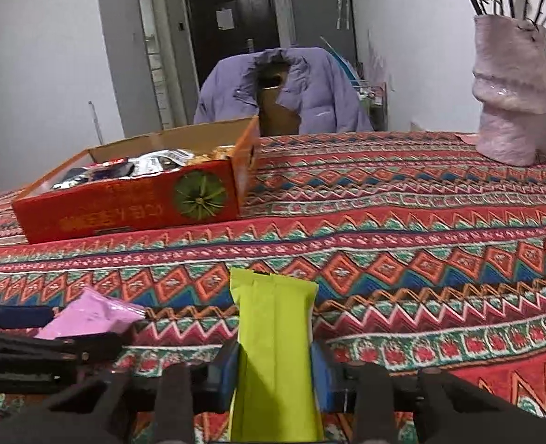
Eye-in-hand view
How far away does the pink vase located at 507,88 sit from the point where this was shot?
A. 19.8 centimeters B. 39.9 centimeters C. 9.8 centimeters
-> B.
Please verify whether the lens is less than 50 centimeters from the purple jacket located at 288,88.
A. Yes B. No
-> B.
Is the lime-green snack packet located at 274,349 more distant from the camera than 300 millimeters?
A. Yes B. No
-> B.
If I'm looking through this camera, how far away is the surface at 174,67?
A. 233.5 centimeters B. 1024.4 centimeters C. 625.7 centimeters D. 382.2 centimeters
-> D.
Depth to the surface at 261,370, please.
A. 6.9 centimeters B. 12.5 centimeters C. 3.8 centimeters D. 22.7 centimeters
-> B.
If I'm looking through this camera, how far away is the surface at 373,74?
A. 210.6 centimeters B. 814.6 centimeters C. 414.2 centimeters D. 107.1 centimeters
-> A.
